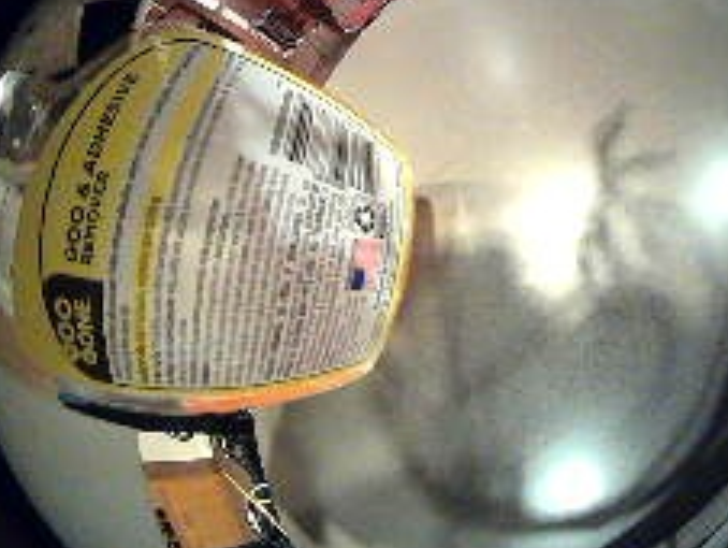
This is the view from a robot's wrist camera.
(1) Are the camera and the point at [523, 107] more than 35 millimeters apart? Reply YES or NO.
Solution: YES.
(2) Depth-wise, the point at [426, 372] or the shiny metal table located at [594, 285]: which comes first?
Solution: The shiny metal table located at [594, 285].
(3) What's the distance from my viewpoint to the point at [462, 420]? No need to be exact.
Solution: Approximately 74 millimeters.
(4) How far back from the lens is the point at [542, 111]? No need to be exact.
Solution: Approximately 69 millimeters.
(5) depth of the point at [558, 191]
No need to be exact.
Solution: Approximately 64 millimeters.
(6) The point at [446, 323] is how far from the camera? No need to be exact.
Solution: Approximately 86 millimeters.
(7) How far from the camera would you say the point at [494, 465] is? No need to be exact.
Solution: Approximately 63 millimeters.
